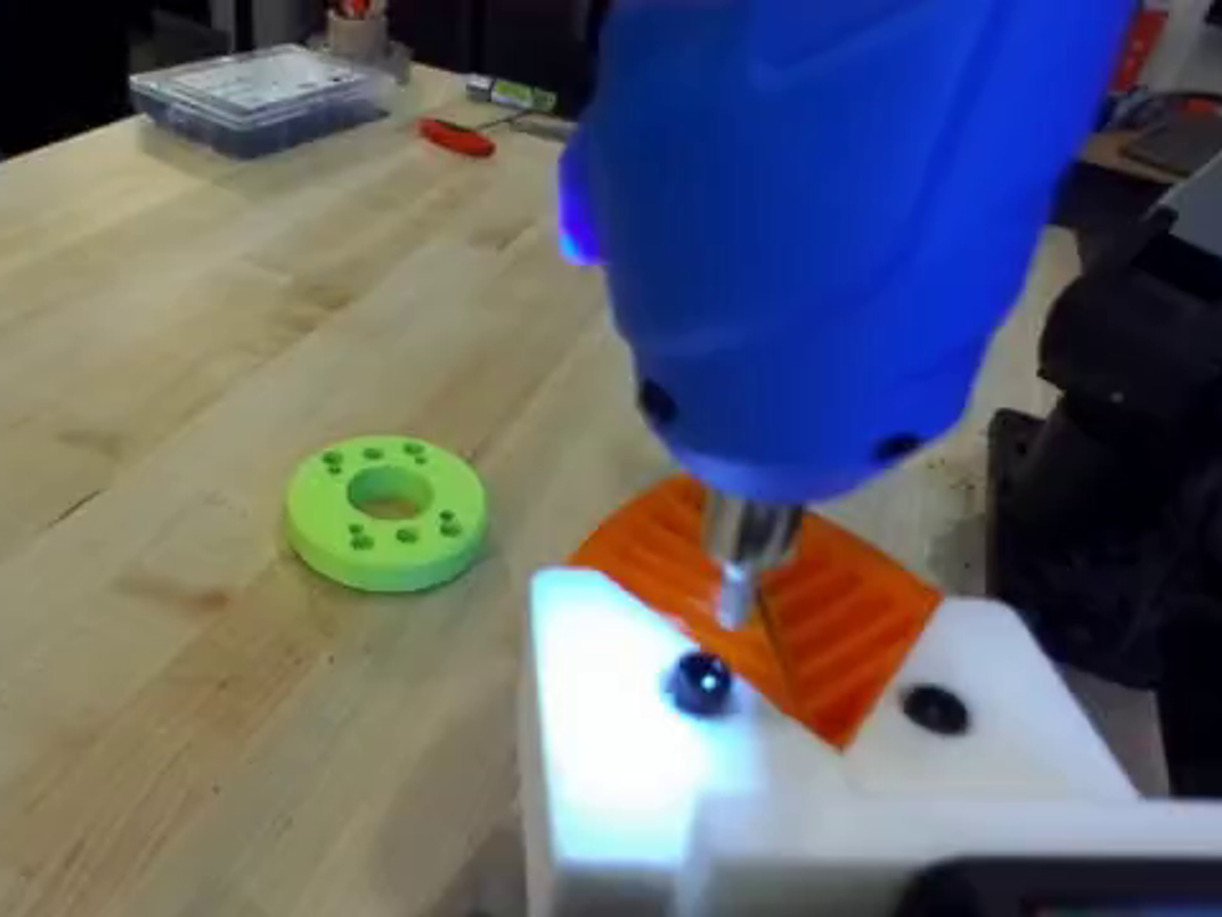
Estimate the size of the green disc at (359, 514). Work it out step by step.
Physical span ≈ 8.5 cm
Endpoints: (286, 514), (484, 514)
Apparent span = 484 - 286 = 198 px
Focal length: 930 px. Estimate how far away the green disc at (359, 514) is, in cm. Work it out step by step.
Depth = focal length × physical span / apparent span = 930 × 8.5 / 198 = 39.9 cm
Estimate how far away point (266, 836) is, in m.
0.298
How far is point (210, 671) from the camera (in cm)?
34.6
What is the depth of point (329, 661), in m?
0.357
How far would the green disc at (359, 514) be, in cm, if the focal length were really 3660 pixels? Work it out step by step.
Depth = focal length × physical span / apparent span = 3660 × 8.5 / 198 = 157.1 cm
